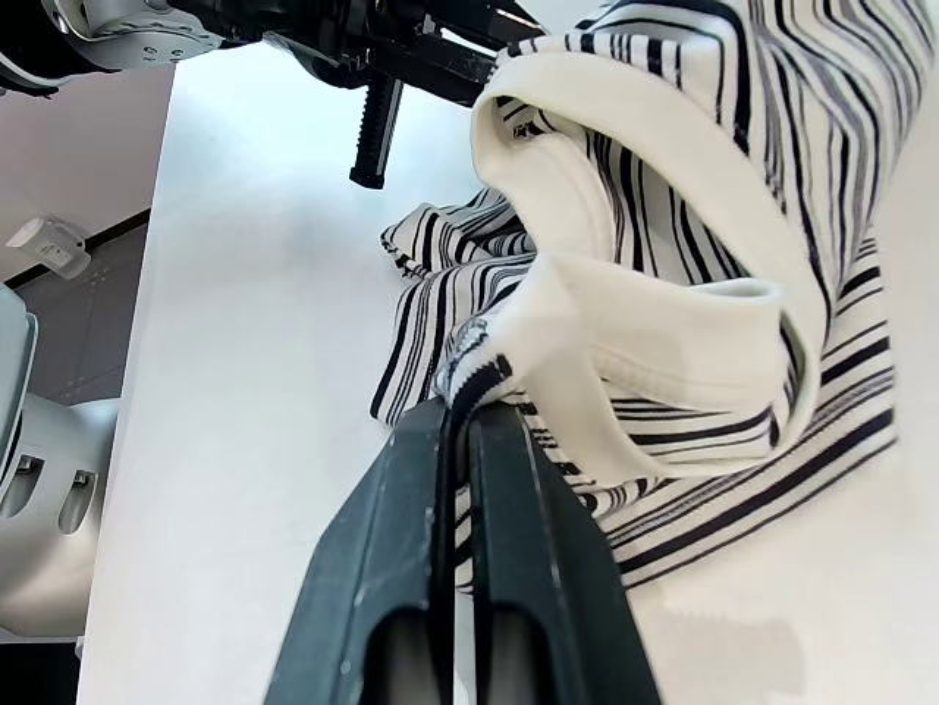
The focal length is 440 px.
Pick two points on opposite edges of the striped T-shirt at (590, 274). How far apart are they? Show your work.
Physical size ≈ 18.7 cm
Edges: (392, 255), (882, 303)
Apparent size = √((882 - 392)² + (303 - 255)²) = 492 px
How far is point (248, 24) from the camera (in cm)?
16.5
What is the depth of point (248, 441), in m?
0.216
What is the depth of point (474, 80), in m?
0.168
